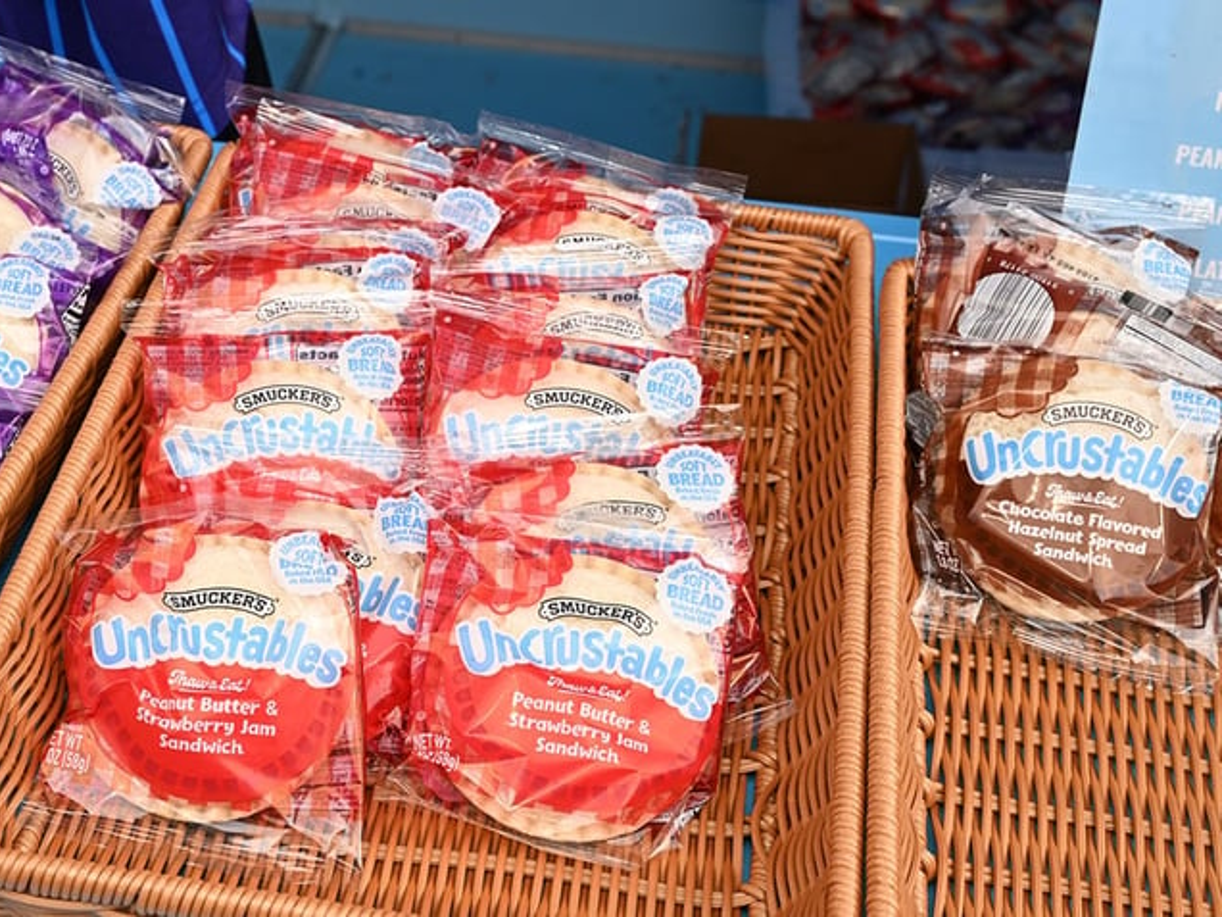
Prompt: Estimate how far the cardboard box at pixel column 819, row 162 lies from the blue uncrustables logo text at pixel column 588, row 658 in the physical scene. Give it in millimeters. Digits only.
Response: 613

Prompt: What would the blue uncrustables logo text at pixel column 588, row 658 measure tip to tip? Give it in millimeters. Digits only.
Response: 94

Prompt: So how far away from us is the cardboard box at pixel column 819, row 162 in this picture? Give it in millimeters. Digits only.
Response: 1219

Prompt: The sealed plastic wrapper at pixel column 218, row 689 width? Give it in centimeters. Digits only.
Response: 11.3

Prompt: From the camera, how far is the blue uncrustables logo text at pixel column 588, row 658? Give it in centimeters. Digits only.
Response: 69.4

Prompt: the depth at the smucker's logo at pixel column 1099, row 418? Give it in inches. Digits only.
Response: 28.8

